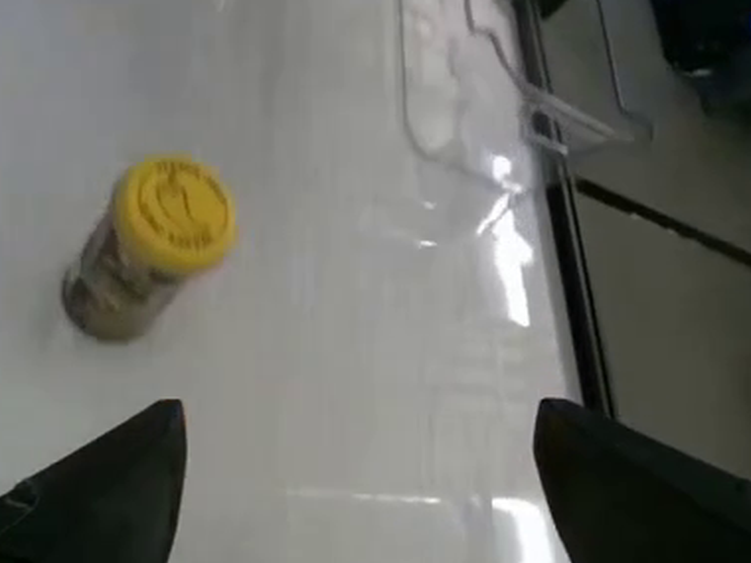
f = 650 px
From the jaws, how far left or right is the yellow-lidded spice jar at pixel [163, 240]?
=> Looks like 6.7 cm to the left.
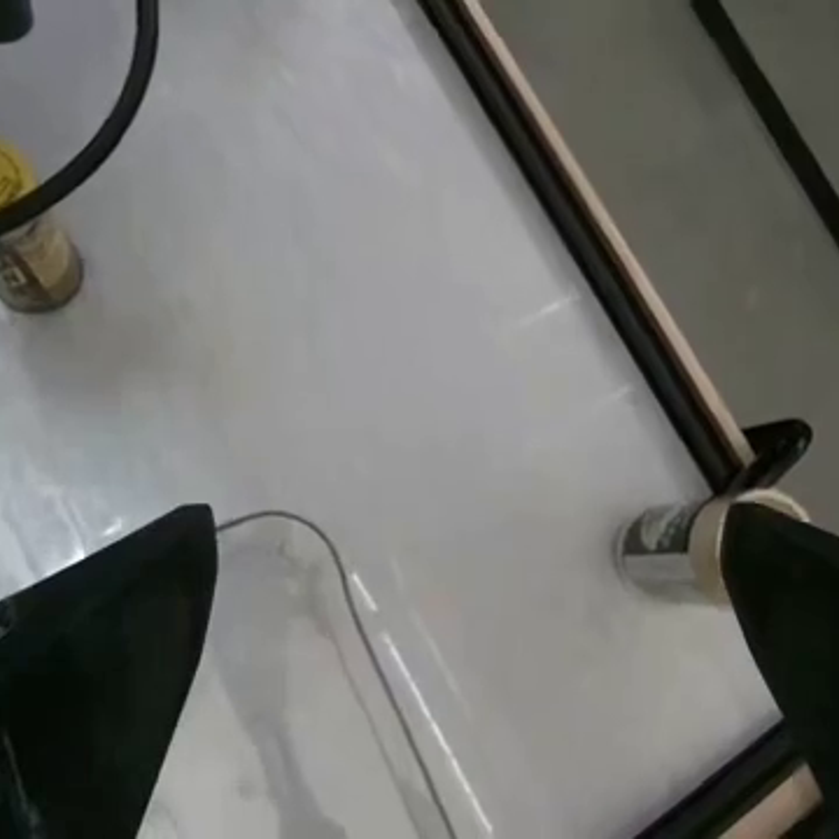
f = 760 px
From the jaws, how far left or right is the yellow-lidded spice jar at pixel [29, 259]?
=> Looks like 19.7 cm to the left.
